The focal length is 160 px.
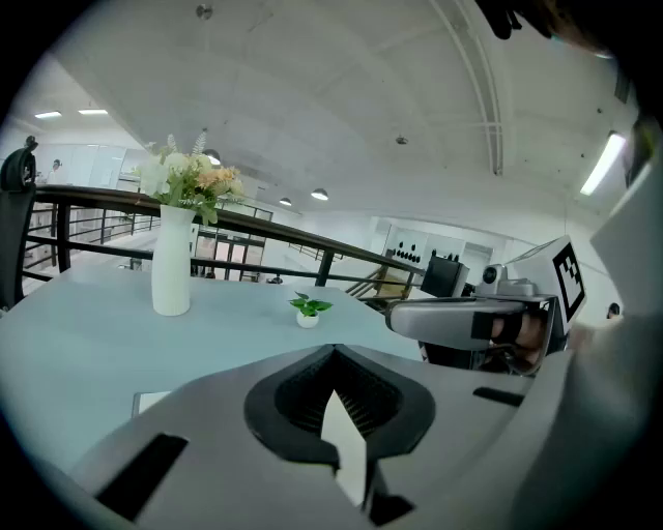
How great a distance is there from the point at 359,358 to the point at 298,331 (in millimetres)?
340

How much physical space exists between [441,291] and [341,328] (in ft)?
5.09

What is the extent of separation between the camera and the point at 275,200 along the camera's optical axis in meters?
6.09

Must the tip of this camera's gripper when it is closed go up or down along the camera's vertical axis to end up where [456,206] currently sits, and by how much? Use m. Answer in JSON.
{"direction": "up", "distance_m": 1.345}

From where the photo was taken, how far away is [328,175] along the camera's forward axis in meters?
4.63

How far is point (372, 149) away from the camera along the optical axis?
317.8 cm

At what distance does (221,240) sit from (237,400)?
6.75 meters

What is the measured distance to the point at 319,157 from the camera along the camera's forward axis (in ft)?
12.81

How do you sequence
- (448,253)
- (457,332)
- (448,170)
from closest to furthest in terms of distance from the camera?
(457,332)
(448,170)
(448,253)

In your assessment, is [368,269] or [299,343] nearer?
[299,343]

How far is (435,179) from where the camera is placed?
2996 millimetres

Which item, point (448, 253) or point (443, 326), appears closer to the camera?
point (443, 326)

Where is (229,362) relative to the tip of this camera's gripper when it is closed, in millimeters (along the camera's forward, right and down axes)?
(110, -187, 117)

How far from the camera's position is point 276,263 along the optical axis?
5980mm

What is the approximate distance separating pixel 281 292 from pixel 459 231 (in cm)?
495.1

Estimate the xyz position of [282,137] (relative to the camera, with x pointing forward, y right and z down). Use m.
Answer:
(3.253, -1.263, -3.331)

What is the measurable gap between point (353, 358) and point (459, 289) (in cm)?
205.4

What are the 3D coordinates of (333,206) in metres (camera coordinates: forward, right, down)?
(5.244, 0.058, -2.085)

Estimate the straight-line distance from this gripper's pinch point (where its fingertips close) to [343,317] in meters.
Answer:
0.47

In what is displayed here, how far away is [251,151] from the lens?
382.3 centimetres

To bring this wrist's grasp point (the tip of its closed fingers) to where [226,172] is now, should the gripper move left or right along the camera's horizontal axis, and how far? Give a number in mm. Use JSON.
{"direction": "left", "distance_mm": 218}

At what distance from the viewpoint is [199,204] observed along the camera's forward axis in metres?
0.25

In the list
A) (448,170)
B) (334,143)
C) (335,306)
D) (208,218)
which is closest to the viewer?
(208,218)

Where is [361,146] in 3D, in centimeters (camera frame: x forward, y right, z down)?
(318.1, 71.0, -288.0)

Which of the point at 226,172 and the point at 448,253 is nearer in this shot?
the point at 226,172

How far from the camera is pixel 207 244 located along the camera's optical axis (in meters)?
4.98

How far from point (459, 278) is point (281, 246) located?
5.77 metres
